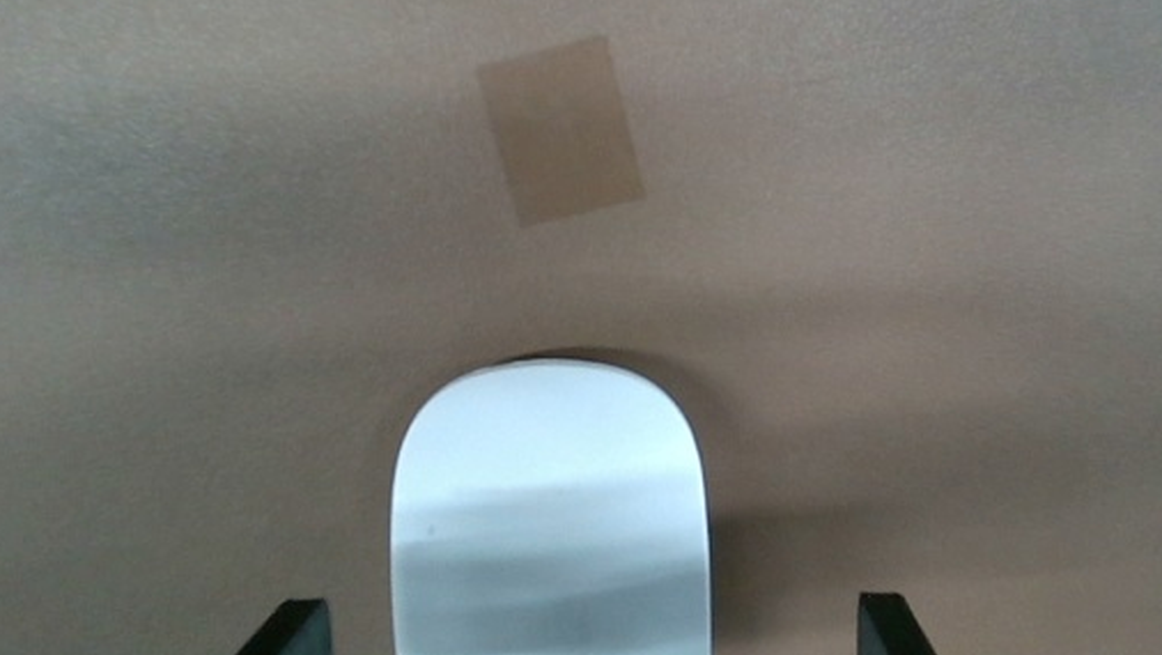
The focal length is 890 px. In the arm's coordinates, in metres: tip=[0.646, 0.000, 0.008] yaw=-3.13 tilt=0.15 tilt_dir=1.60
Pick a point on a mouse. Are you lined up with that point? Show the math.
Mouse: pixel (552, 603)
Where the gripper would land: (598, 613)
Offset right in the image ≈ -0.008 m
Offset up in the image ≈ 0.003 m
Image right, in the arm's axes = (cos(yaw), sin(yaw)) = (cos(-3.13), sin(-3.13)) = (-1.000, -0.012)
Image up, in the arm's axes = (-sin(yaw), cos(yaw)) = (0.012, -1.000)
Move = offset right × image right + offset up × image up = -0.008 × (-1.000, -0.012) + 0.003 × (0.012, -1.000) = (0.008, -0.003) m
New position = tip + move = (0.646, 0.000) + (0.008, -0.003) = (0.654, -0.003) m
Length of the move = √(0.008² + (-0.003)²) = 0.009 m
Lined up (within 0.02 m)? 0.009 < 0.02, so yes
